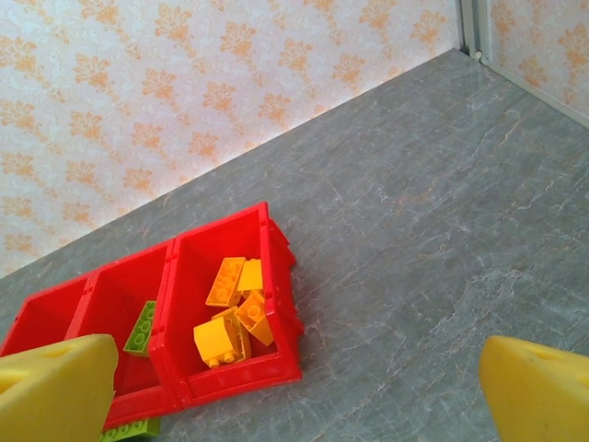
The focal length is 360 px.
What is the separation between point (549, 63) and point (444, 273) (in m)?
0.353

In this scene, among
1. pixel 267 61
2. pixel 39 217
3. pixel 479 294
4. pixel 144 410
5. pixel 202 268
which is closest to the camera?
pixel 479 294

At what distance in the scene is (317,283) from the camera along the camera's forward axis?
39.9 cm

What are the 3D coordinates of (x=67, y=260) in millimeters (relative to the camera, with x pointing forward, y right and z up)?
(655, -424, -77)

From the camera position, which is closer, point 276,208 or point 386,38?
point 276,208

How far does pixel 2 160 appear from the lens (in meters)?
0.595

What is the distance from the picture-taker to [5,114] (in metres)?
0.551

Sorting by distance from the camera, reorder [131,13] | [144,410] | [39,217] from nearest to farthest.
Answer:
[144,410], [131,13], [39,217]

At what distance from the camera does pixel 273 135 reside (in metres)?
0.657

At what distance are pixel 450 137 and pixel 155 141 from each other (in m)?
0.476

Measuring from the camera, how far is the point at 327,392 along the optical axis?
1.049ft

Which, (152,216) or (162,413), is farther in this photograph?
(152,216)

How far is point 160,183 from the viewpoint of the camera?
67.9 centimetres

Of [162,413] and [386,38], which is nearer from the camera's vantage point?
[162,413]

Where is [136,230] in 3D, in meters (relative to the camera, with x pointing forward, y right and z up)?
(0.623, -0.281, -0.022)

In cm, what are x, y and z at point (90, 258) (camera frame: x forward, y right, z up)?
(62.6, -36.4, -7.0)

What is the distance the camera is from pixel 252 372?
316 mm

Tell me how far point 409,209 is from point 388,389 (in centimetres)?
19.6

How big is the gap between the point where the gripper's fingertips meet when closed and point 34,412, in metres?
0.056

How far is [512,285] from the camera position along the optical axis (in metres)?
0.314

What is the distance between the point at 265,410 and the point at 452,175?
32.2 centimetres

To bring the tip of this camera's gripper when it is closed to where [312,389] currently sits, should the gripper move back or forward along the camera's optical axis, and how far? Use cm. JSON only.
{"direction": "forward", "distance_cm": 23.4}

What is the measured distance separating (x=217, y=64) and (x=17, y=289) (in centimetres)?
55.3

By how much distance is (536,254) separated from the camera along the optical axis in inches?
12.67

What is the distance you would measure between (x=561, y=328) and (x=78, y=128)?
68.6 cm

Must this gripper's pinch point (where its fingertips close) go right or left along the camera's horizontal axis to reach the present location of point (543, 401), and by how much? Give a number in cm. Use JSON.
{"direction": "right", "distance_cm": 4.8}

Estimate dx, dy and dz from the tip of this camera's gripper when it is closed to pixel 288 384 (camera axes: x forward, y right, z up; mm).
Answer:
(246, -10, -122)
